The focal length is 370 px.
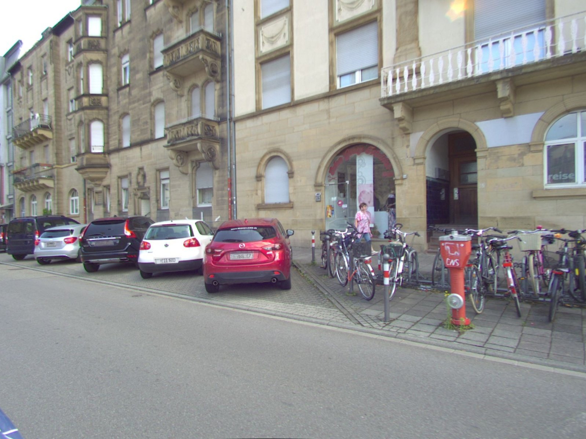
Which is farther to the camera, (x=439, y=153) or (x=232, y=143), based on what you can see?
(x=232, y=143)

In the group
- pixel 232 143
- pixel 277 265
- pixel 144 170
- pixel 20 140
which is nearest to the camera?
pixel 277 265

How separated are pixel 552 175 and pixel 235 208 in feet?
35.7

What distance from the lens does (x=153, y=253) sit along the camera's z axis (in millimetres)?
8945

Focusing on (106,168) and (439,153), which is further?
(106,168)

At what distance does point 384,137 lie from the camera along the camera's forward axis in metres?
11.7

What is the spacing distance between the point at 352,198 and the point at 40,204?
2676cm

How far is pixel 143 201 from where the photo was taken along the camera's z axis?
21.1 m

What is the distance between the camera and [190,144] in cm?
1586

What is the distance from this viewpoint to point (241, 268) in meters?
6.74

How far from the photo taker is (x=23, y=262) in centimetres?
1500

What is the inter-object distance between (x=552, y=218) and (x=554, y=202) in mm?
384

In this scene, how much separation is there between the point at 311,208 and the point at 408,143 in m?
3.95

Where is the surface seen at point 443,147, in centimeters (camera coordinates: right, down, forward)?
(505, -237, 1268)

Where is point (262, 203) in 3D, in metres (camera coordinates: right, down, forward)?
(-1.26, -0.62, 14.81)

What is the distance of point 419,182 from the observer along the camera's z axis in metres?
11.1

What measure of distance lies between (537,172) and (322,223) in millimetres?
6313

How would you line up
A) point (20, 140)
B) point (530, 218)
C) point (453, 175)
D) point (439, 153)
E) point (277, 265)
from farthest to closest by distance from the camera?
point (20, 140), point (453, 175), point (439, 153), point (530, 218), point (277, 265)

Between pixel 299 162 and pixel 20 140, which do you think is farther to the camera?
pixel 20 140

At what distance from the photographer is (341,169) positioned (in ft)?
47.4

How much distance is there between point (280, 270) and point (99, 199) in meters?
21.2

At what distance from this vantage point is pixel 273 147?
14.3 m

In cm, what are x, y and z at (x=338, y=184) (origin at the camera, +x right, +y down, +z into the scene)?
(156, -120, 1289)
